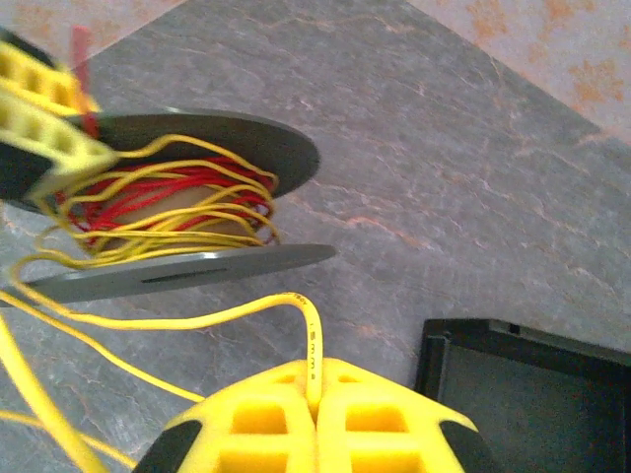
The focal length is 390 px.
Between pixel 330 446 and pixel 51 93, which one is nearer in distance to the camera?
pixel 330 446

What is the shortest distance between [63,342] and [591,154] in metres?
0.583

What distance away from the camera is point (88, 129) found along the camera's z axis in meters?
0.166

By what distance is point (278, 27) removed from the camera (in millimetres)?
536

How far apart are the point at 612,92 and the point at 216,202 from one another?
423 mm

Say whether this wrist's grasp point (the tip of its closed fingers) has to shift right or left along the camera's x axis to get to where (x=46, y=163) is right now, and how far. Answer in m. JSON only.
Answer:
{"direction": "left", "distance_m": 0.106}

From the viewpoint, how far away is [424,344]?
31.9cm

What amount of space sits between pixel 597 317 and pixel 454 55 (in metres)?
0.342

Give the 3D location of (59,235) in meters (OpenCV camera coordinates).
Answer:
(-0.296, 0.002, 0.435)

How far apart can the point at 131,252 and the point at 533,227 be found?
0.363 metres

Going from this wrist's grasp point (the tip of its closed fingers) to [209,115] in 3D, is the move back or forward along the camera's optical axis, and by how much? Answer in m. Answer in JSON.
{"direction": "forward", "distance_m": 0.086}

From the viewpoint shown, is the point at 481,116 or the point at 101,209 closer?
the point at 101,209

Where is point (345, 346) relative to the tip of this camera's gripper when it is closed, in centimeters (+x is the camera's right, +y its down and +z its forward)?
(2.4, 6.9, 26.2)

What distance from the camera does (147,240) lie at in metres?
0.195

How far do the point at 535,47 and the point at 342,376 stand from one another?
0.485 metres

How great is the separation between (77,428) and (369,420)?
0.388m

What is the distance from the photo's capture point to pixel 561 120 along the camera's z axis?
43.0 cm

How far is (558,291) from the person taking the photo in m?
0.356

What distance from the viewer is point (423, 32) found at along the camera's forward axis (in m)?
0.505

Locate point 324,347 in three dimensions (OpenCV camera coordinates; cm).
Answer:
(0.5, 10.6, 35.7)

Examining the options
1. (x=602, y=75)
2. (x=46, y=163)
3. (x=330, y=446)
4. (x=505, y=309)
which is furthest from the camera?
(x=602, y=75)

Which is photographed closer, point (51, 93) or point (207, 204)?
point (51, 93)

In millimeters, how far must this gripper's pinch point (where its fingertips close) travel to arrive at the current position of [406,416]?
31

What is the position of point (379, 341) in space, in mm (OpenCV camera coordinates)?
(55, 100, 354)

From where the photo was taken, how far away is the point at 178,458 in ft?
0.180

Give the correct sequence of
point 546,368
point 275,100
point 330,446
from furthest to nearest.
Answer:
point 275,100 > point 546,368 > point 330,446

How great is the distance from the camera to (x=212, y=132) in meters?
0.190
